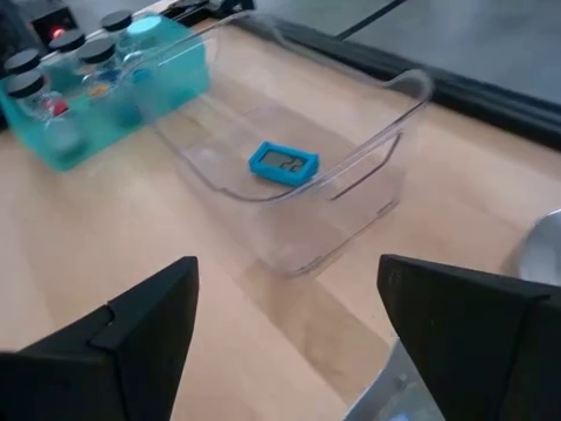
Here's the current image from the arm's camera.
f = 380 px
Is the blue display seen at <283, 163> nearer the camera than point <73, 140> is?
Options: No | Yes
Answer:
Yes
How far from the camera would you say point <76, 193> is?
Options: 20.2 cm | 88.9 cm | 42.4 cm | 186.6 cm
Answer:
42.4 cm
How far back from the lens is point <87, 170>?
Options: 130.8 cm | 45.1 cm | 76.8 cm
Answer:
45.1 cm
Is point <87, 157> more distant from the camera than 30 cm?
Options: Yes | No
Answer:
Yes
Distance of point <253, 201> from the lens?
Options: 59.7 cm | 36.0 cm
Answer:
36.0 cm
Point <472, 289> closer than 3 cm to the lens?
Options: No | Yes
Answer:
No
